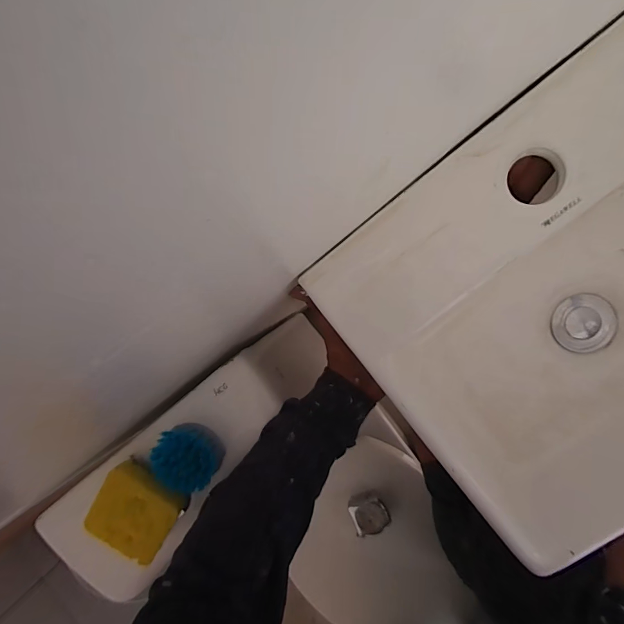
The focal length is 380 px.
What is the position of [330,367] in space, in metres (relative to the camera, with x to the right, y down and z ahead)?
(0.019, 0.055, 0.382)

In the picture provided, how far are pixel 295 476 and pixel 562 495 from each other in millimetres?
226

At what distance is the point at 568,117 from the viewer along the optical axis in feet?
0.84

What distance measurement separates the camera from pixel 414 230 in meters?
0.28

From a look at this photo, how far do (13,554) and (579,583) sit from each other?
44.19 inches

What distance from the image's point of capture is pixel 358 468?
0.76m

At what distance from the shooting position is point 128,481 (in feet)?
1.22

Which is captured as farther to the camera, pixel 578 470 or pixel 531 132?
pixel 578 470

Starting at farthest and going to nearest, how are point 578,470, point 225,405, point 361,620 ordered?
point 361,620
point 225,405
point 578,470

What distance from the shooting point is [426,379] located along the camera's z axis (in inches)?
13.65

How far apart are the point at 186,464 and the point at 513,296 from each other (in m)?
0.34

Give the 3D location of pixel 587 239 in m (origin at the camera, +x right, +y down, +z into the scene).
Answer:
(0.239, -0.063, 0.333)

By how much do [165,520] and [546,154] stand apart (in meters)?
0.45

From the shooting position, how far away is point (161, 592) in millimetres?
320

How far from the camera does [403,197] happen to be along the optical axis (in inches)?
10.85

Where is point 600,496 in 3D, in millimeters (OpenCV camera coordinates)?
(232, 149, 308)

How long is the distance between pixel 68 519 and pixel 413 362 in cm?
42.3

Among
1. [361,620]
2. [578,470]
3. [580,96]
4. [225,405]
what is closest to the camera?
[580,96]

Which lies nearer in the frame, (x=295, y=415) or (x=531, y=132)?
(x=531, y=132)

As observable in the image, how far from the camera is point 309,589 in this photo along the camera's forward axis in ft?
2.39

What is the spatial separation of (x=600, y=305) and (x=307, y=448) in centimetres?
29.6

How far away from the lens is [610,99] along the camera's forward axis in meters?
0.25
